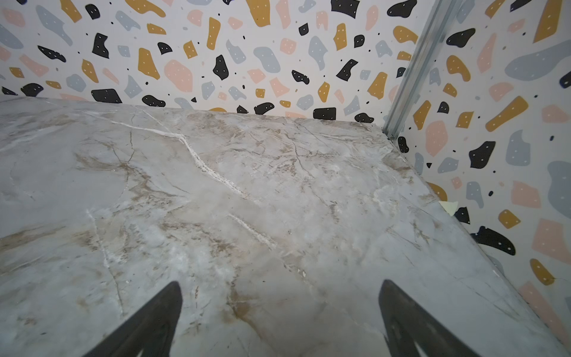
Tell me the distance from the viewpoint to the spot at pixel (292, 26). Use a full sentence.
The range from the camera to the spot at pixel (292, 26) is 38.3 cm.

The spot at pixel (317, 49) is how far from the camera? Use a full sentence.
Looking through the camera, the spot at pixel (317, 49) is about 40.7 cm away.

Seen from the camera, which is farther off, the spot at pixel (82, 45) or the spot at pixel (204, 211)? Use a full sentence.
Of the spot at pixel (82, 45) and the spot at pixel (204, 211), the more distant from the viewpoint is the spot at pixel (82, 45).

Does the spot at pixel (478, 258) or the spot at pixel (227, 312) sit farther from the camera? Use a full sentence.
Ranking the spot at pixel (478, 258) and the spot at pixel (227, 312) by depth, the farther comes out as the spot at pixel (478, 258).

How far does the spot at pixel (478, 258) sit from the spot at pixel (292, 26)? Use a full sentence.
The estimated distance from the spot at pixel (478, 258) to the spot at pixel (292, 26) is 43.9 cm.

